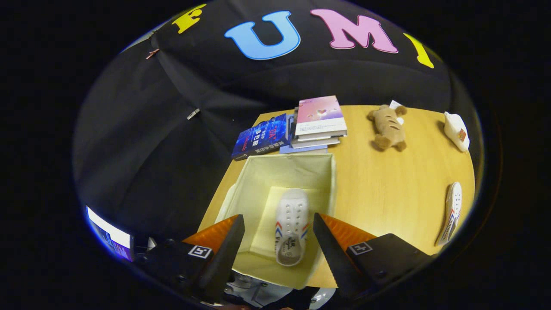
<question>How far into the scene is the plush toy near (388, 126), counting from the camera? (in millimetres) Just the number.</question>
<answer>348</answer>
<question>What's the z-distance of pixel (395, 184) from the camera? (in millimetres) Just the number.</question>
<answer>291</answer>
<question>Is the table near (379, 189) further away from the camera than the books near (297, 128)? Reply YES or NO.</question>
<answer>NO</answer>
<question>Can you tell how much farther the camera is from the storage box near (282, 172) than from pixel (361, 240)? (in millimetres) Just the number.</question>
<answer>279</answer>
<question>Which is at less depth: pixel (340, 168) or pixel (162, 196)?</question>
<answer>pixel (340, 168)</answer>
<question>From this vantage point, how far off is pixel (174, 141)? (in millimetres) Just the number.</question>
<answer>688</answer>
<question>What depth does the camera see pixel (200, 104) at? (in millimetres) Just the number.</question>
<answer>785</answer>
